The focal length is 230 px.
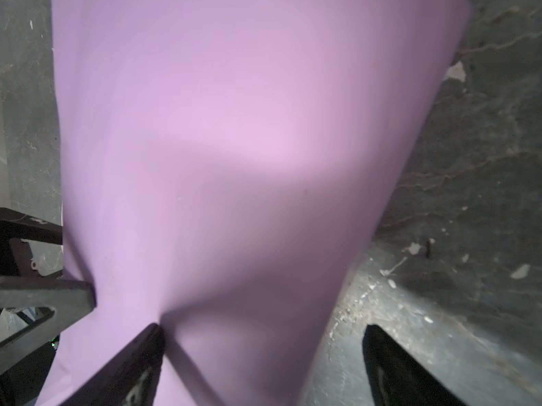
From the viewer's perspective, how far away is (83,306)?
0.11 m

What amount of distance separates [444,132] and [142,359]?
14.4 cm

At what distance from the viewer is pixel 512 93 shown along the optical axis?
91 mm

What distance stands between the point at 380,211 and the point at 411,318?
52 mm

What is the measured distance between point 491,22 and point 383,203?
0.08 meters

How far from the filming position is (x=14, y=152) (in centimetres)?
37.3

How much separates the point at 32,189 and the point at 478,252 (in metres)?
0.53

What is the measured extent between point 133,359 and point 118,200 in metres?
0.05

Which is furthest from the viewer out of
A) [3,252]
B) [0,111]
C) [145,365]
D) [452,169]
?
[0,111]

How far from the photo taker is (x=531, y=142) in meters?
0.09

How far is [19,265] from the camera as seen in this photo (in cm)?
12.7

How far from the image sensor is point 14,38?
31.6 centimetres

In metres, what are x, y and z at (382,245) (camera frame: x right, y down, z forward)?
(0.057, 0.020, 0.119)

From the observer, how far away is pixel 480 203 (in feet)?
0.33

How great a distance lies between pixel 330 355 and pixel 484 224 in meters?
0.10

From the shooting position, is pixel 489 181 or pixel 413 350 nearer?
pixel 489 181

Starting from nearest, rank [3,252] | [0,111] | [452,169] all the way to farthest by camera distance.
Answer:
[452,169] < [3,252] < [0,111]

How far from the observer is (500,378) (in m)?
0.10

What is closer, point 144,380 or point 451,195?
point 144,380

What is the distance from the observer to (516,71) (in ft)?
0.29

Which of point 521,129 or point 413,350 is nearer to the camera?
point 521,129

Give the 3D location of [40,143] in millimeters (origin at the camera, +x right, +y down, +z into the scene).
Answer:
(-323, -79, 316)

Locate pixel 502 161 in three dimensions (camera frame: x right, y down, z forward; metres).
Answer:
(0.092, -0.016, 0.094)
